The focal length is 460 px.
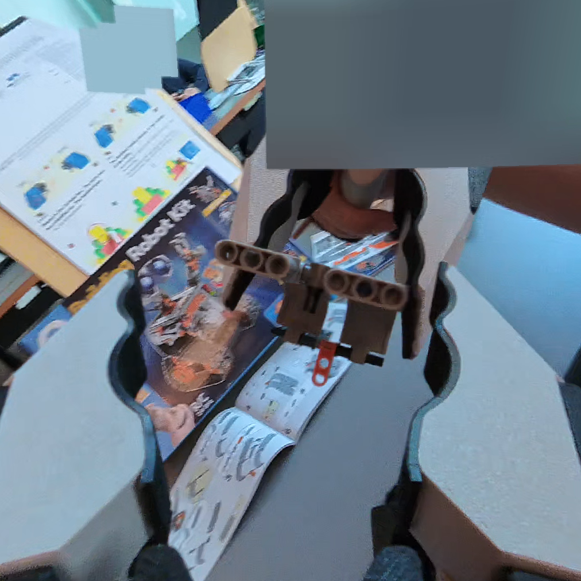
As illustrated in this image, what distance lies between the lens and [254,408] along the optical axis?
21.54 inches

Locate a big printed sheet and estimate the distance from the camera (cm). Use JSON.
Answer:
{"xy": [49, 138], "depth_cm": 64.0}

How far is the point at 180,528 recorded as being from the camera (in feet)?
1.595

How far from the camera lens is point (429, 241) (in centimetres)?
17.9

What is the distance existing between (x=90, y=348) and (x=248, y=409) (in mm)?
475

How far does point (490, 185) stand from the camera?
330 millimetres

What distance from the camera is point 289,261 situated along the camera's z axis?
0.446 feet

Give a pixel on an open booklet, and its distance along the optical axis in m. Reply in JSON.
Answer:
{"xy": [246, 448], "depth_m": 0.494}

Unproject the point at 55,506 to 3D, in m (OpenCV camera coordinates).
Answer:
(-0.034, 0.031, 0.066)

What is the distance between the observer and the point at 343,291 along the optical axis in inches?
5.40

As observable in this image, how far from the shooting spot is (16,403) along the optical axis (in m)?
0.083

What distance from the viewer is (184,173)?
719 mm

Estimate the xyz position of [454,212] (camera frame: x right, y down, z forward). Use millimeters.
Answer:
(65, -31, 185)

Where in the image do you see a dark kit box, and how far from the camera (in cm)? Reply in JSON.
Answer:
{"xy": [192, 328], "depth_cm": 56.7}
